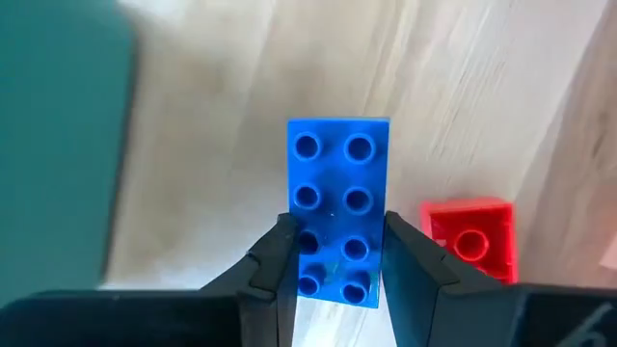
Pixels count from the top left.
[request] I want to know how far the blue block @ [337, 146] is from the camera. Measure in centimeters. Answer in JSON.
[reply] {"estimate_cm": 10}
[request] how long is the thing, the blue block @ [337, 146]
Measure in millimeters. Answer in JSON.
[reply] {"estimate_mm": 60}
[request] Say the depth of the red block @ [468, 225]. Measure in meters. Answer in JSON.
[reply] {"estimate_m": 0.13}
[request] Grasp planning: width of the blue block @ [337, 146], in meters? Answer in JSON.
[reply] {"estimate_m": 0.03}
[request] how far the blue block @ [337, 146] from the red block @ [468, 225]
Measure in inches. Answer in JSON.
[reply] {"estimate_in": 3}
